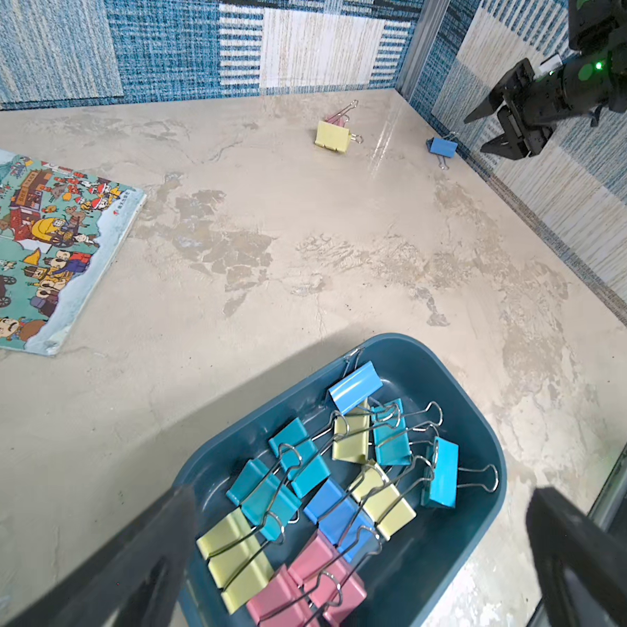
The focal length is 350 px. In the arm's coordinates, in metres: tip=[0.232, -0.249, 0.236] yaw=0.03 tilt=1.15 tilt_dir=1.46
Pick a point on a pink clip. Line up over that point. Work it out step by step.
Pink clip: pixel (317, 556)
Where the gripper would land: (274, 561)
Gap right in the image ≈ 0.028 m
Gap up in the image ≈ 0.002 m
Image right, in the arm's axes = (cos(yaw), sin(yaw)) = (cos(0.03), sin(0.03)) = (1.000, 0.030)
Image up, in the arm's axes = (-sin(yaw), cos(yaw)) = (-0.030, 1.000)
Move = gap right * image right + gap up * image up = 0.028 * (1.000, 0.030) + 0.002 * (-0.030, 1.000) = (0.028, 0.003) m
Goal = tip + move = (0.232, -0.249) + (0.028, 0.003) = (0.260, -0.246) m
Distance to move = sqrt(0.028^2 + 0.003^2) = 0.028 m
Lined up to begin with (within 0.02 m)? 0.028 >= 0.02, so no
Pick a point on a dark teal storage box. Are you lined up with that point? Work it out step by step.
Dark teal storage box: pixel (408, 576)
Where the gripper would land: (274, 561)
Gap right in the image ≈ 0.100 m
Gap up in the image ≈ -0.008 m
Image right, in the arm's axes = (cos(yaw), sin(yaw)) = (cos(0.03), sin(0.03)) = (1.000, 0.030)
Image up, in the arm's axes = (-sin(yaw), cos(yaw)) = (-0.030, 1.000)
Move = gap right * image right + gap up * image up = 0.100 * (1.000, 0.030) + (-0.008) * (-0.030, 1.000) = (0.100, -0.005) m
Goal = tip + move = (0.232, -0.249) + (0.100, -0.005) = (0.332, -0.254) m
Distance to move = sqrt(0.100^2 + (-0.005)^2) = 0.100 m
Lined up (within 0.02 m)? 0.100 >= 0.02, so no
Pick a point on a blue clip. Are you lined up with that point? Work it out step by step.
Blue clip: pixel (349, 393)
Where the gripper would land: (274, 561)
Gap right in the image ≈ 0.043 m
Gap up in the image ≈ 0.115 m
Image right, in the arm's axes = (cos(yaw), sin(yaw)) = (cos(0.03), sin(0.03)) = (1.000, 0.030)
Image up, in the arm's axes = (-sin(yaw), cos(yaw)) = (-0.030, 1.000)
Move = gap right * image right + gap up * image up = 0.043 * (1.000, 0.030) + 0.115 * (-0.030, 1.000) = (0.040, 0.116) m
Goal = tip + move = (0.232, -0.249) + (0.040, 0.116) = (0.272, -0.133) m
Distance to move = sqrt(0.040^2 + 0.116^2) = 0.123 m
Lined up (within 0.02 m)? 0.123 >= 0.02, so no
